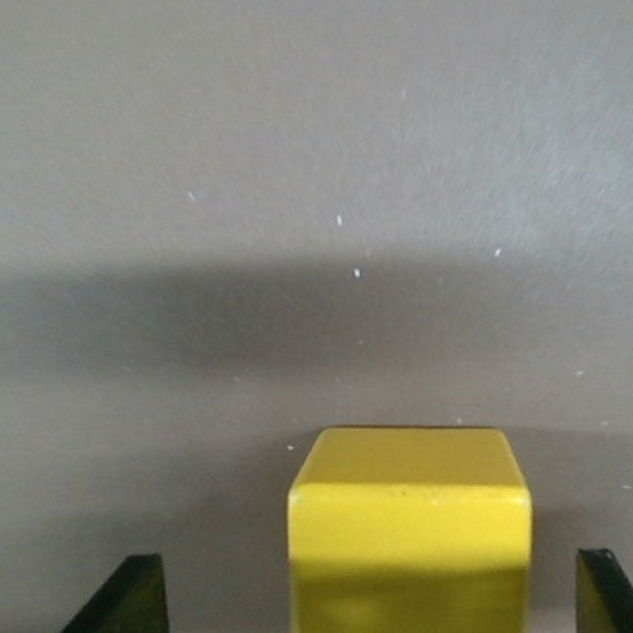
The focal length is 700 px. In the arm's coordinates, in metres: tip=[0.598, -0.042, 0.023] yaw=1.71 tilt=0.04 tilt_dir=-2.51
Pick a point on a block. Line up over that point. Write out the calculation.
Block: pixel (409, 570)
Where the gripper would land: (372, 574)
Error right in the image ≈ 0.009 m
Error up in the image ≈ 0.007 m
Image right, in the arm's axes = (cos(yaw), sin(yaw)) = (cos(1.71), sin(1.71)) = (-0.139, 0.990)
Image up, in the arm's axes = (-sin(yaw), cos(yaw)) = (-0.990, -0.139)
Move = error right × image right + error up × image up = 0.009 × (-0.139, 0.990) + 0.007 × (-0.990, -0.139) = (-0.008, 0.008) m
Goal = tip + move = (0.598, -0.042) + (-0.008, 0.008) = (0.590, -0.034) m
Distance to move = √((-0.008)² + 0.008²) = 0.011 m
Lined up before moving (within 0.02 m)? 0.011 < 0.02, so yes
